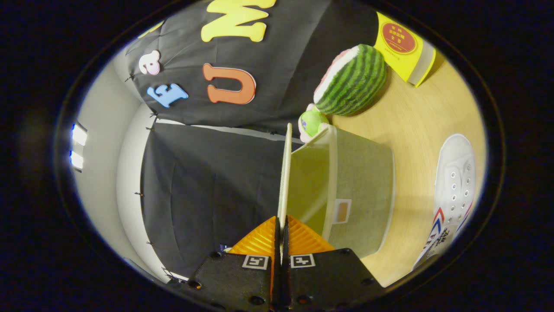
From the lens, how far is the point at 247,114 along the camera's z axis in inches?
33.04

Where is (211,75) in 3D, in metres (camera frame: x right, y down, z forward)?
(-0.346, -0.472, 0.512)

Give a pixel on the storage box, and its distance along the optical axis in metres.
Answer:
[355,186], 0.183 metres

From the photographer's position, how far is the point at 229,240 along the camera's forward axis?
0.771 m

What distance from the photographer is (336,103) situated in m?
0.327

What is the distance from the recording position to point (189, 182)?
2.741 ft

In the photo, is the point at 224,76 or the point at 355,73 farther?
the point at 224,76

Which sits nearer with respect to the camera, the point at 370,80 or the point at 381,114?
the point at 370,80

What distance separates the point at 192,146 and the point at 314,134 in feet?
2.990

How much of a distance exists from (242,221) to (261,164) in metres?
0.495

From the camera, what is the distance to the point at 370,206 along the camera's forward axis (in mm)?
186

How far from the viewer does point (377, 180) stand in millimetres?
200

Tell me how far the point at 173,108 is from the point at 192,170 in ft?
1.914

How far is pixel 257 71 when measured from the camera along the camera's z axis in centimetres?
49.8

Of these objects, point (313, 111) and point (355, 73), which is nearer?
point (355, 73)

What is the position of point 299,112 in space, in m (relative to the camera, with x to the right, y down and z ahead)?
(0.106, -0.303, 0.761)

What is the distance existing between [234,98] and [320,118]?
51.4 centimetres

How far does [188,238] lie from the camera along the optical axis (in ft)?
2.268
